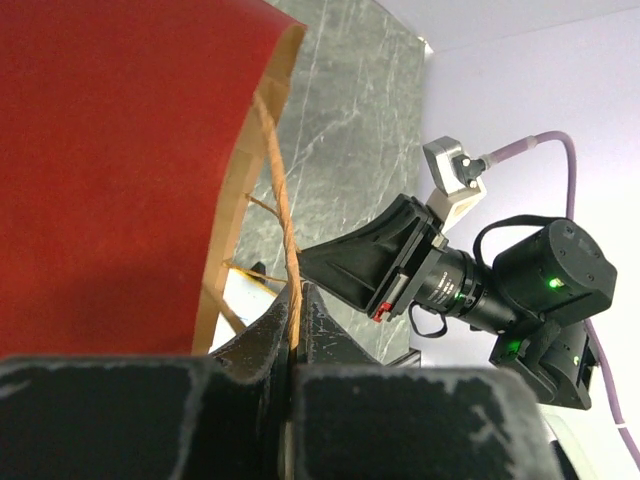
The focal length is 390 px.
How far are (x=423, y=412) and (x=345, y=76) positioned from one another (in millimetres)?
684

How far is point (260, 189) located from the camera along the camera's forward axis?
531 mm

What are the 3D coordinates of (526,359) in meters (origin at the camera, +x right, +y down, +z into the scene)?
(0.177, 0.099, 0.330)

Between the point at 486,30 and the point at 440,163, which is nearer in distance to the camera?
the point at 440,163

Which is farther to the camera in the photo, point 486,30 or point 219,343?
point 486,30

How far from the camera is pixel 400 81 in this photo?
784mm

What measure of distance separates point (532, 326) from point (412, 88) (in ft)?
2.087

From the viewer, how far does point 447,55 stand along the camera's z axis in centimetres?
86.9

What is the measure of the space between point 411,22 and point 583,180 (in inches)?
17.70

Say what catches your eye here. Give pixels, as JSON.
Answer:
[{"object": "twine handle", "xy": [279, 191]}]

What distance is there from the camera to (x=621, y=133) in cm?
67.8

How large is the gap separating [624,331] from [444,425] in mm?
868

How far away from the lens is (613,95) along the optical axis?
0.682 meters

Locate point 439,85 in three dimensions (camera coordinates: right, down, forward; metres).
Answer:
(0.275, -0.358, 0.885)

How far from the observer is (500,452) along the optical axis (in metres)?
0.030

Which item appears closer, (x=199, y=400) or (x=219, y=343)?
(x=199, y=400)

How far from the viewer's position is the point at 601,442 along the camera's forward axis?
13.97 inches

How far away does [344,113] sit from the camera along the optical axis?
0.658 meters
